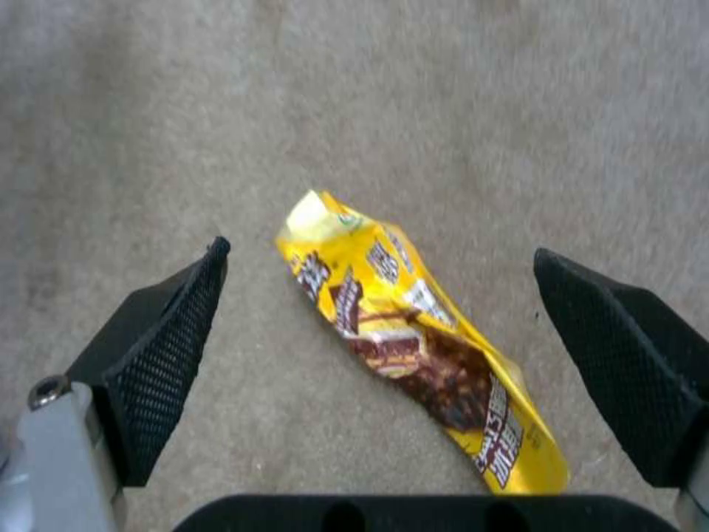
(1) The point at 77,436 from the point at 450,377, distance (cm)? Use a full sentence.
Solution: The distance from the point at 77,436 to the point at 450,377 is 19.7cm.
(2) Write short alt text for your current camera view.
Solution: A yellow and brown wrapper lying on a grey-brown surface between two open black gripper fingers.
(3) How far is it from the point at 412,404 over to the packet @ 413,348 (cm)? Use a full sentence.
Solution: The direct distance between the point at 412,404 and the packet @ 413,348 works out to 2.7cm.
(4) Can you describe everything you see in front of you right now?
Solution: A crumpled yellow wrapper with brown artwork and white lettering lies diagonally on a speckled grey-brown surface. My two black, textured gripper fingers are open on either side of it, and a dark part of the gripper shows along the bottom edge.
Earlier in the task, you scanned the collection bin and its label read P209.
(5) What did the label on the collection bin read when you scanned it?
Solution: The collection bin's label read P209.
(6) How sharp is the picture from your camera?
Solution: It is somewhat soft and blurry, though the main colours and shapes are still clear.
